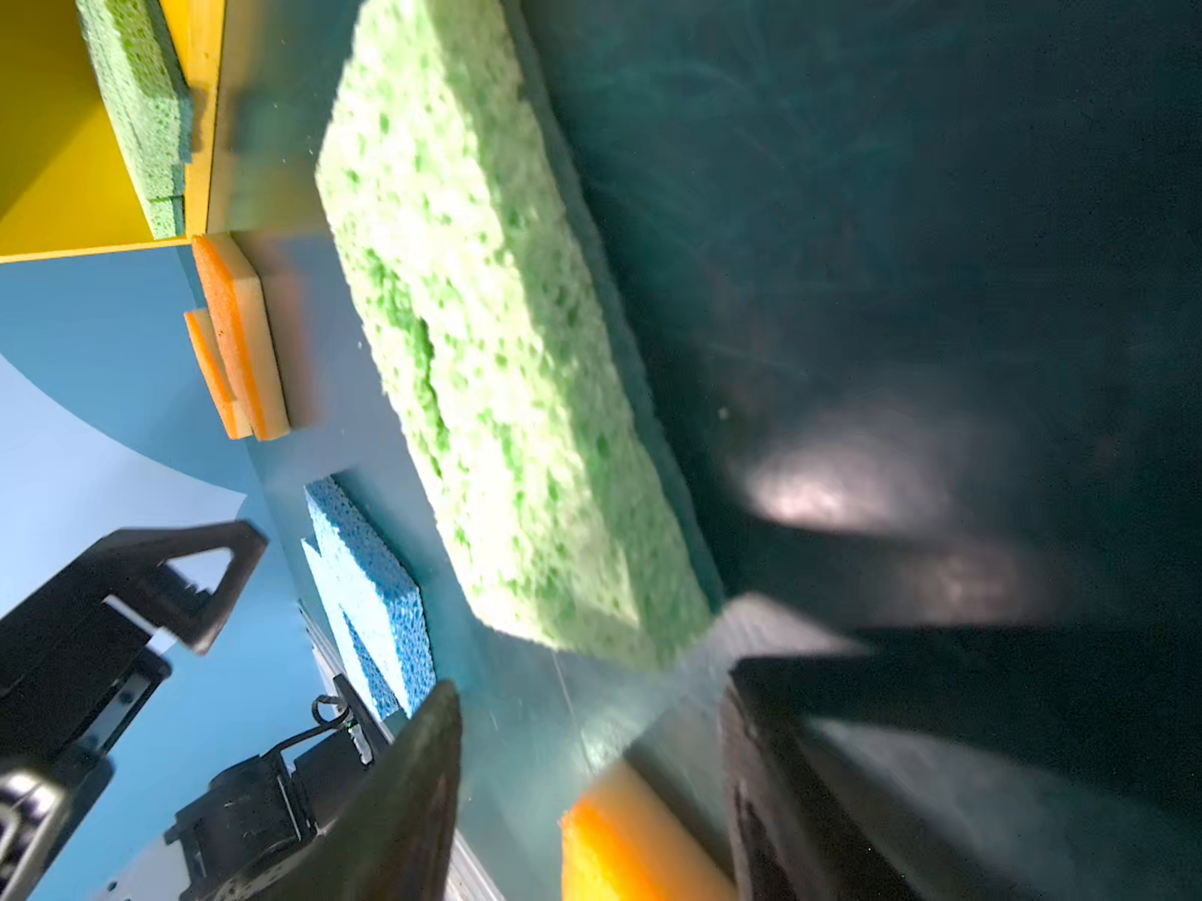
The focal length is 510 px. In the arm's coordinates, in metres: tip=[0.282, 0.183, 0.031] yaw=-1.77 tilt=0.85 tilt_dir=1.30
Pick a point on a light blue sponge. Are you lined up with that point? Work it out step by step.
Light blue sponge: at (379, 598)
Going straight down, the gripper lands at: (655, 637)
Offset right in the picture ≈ -0.145 m
Offset up in the picture ≈ -0.078 m (measured parallel to the ground, though from here the point appears above the landing spot)
Picture right, in the arm's axes = (cos(yaw), sin(yaw)) = (cos(-1.77), sin(-1.77)) = (-0.198, -0.980)
Picture up, in the arm's axes = (-sin(yaw), cos(yaw)) = (0.980, -0.198)
Move = offset right × picture right + offset up × picture up = -0.145 × (-0.198, -0.980) + (-0.078) × (0.980, -0.198) = (-0.048, 0.158) m
New position = tip + move = (0.282, 0.183) + (-0.048, 0.158) = (0.234, 0.341) m
Length of the move = √((-0.048)² + 0.158²) = 0.165 m
Lined up (within 0.02 m)? 0.165 ≥ 0.02, so no
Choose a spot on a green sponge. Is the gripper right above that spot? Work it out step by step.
Green sponge: at (464, 264)
Going straight down, the gripper lands at: (655, 637)
Offset right in the picture ≈ -0.029 m
Offset up in the picture ≈ 0.072 m
Picture right, in the arm's axes = (cos(yaw), sin(yaw)) = (cos(-1.77), sin(-1.77)) = (-0.198, -0.980)
Picture up, in the arm's axes = (-sin(yaw), cos(yaw)) = (0.980, -0.198)
Move = offset right × picture right + offset up × picture up = -0.029 × (-0.198, -0.980) + 0.072 × (0.980, -0.198) = (0.076, 0.014) m
New position = tip + move = (0.282, 0.183) + (0.076, 0.014) = (0.358, 0.197) m
Length of the move = √(0.076² + 0.014²) = 0.077 m
Lined up (within 0.02 m)? 0.077 ≥ 0.02, so no
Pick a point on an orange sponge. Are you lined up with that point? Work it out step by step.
Orange sponge: at (228, 276)
Going straight down, the gripper lands at: (655, 637)
Offset right in the picture ≈ -0.309 m
Offset up in the picture ≈ 0.037 m
Picture right, in the arm's axes = (cos(yaw), sin(yaw)) = (cos(-1.77), sin(-1.77)) = (-0.198, -0.980)
Picture up, in the arm's axes = (-sin(yaw), cos(yaw)) = (0.980, -0.198)
Move = offset right × picture right + offset up × picture up = -0.309 × (-0.198, -0.980) + 0.037 × (0.980, -0.198) = (0.097, 0.295) m
New position = tip + move = (0.282, 0.183) + (0.097, 0.295) = (0.379, 0.478) m
Length of the move = √(0.097² + 0.295²) = 0.311 m
Lined up (within 0.02 m)? 0.311 ≥ 0.02, so no
